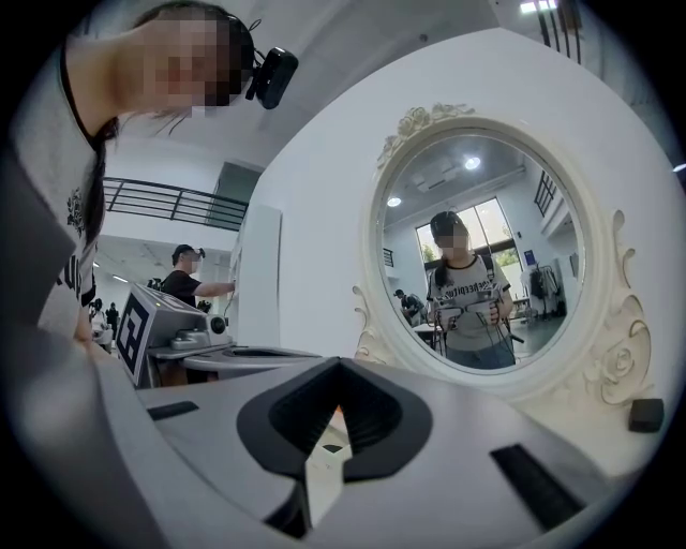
I'd like to know the distance between the surface at 379,127 and the surface at 247,202. Answer: A straight line from the surface at 379,127 to the surface at 247,202 would be 392.8 centimeters long.
Could you estimate how far the surface at 326,237 is from the camera? Answer: Seen from the camera, the surface at 326,237 lies at a depth of 65.1 centimeters.
Where along the depth axis is the surface at 409,273, counting from the camera? Answer: The surface at 409,273 has a depth from the camera of 37.8 centimeters.
Next: the surface at 278,199 or the surface at 215,189, which is closer to the camera? Answer: Of the surface at 278,199 and the surface at 215,189, the camera is closer to the surface at 278,199.
